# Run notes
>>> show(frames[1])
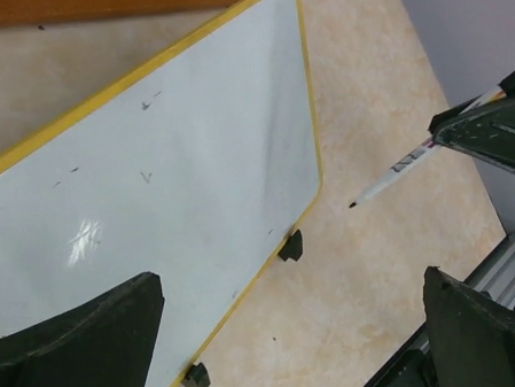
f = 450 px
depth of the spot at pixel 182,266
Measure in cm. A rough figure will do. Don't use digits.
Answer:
thirty centimetres
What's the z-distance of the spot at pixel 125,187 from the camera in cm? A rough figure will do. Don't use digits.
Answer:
twenty-five centimetres
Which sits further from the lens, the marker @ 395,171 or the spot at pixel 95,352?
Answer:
the marker @ 395,171
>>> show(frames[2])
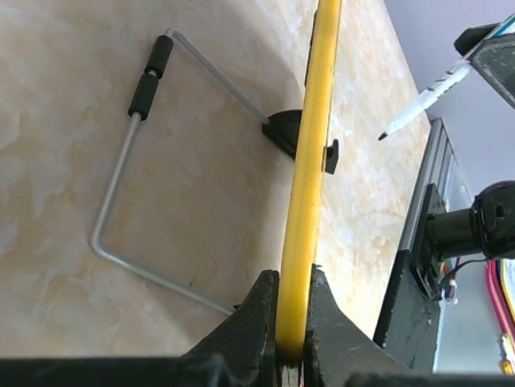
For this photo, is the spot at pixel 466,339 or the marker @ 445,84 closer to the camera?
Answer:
the marker @ 445,84
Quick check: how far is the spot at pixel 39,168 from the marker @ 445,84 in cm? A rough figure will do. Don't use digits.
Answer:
twenty-four centimetres
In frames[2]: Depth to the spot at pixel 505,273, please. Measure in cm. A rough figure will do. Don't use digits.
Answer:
ninety centimetres
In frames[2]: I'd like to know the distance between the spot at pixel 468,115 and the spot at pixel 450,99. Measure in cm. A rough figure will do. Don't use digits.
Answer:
five centimetres
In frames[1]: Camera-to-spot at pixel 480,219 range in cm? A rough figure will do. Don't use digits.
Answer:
sixty-eight centimetres
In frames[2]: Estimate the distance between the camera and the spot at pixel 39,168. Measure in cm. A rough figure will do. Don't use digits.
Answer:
twenty centimetres
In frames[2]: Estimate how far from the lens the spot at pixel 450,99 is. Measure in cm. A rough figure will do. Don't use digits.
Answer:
seventy-nine centimetres
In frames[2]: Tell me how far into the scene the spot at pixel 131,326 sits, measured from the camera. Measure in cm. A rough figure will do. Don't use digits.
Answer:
twenty-one centimetres
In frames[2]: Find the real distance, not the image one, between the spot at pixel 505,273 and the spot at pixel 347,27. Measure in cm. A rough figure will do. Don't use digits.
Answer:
sixty-six centimetres
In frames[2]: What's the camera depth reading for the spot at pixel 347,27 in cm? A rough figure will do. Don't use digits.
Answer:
fifty-four centimetres
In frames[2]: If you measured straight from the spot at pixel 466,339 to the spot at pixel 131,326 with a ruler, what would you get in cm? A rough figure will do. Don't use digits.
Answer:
sixty centimetres
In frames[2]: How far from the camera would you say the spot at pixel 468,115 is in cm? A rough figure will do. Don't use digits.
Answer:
eighty centimetres
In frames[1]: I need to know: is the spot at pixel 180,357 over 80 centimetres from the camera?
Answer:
no
